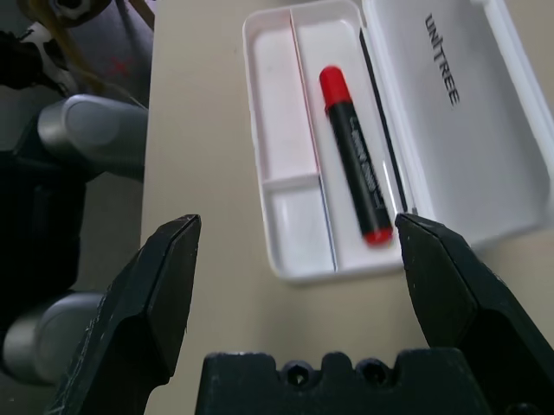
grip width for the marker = 0.7 in
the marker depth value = 7.8 in
